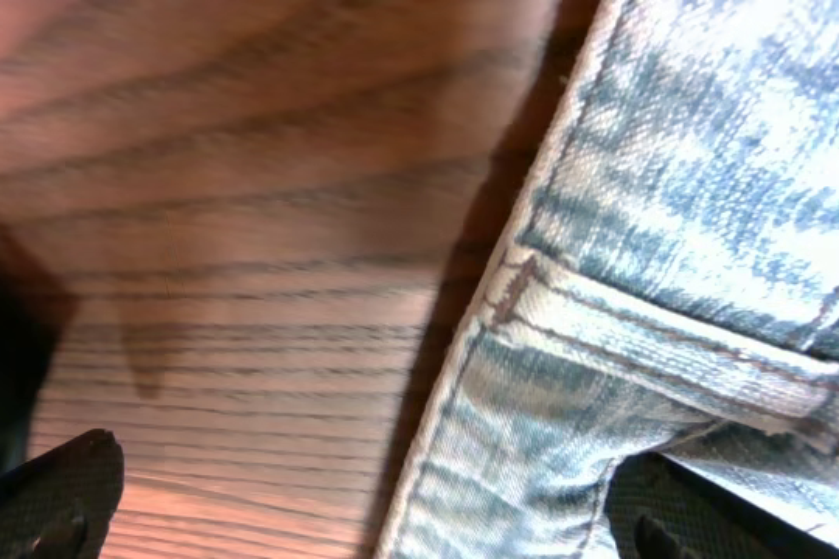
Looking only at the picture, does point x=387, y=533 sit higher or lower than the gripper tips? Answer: Lower.
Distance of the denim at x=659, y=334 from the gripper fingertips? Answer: About 56 mm.
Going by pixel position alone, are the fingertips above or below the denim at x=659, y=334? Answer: Below.
